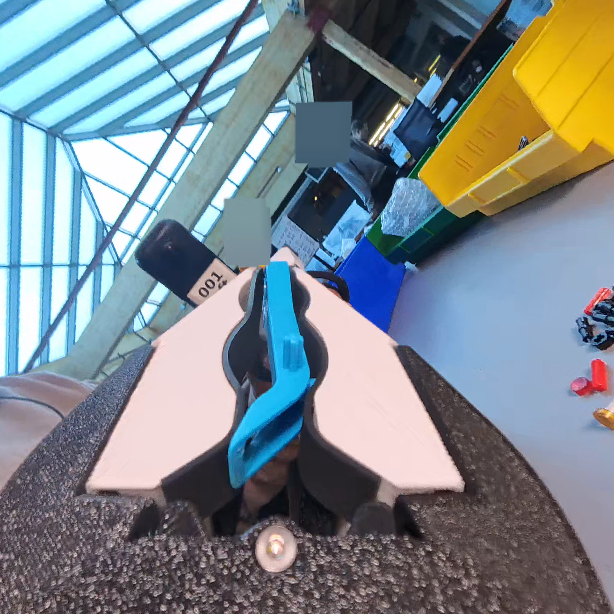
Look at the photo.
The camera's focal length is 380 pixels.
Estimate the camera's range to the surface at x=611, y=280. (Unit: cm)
21.2 centimeters
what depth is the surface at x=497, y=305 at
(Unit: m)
0.307 meters
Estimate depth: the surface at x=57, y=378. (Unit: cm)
36.0 centimeters
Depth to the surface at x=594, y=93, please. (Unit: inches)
11.3 inches
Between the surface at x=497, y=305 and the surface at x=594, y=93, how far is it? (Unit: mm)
163 millimeters
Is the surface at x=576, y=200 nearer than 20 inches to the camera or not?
Yes
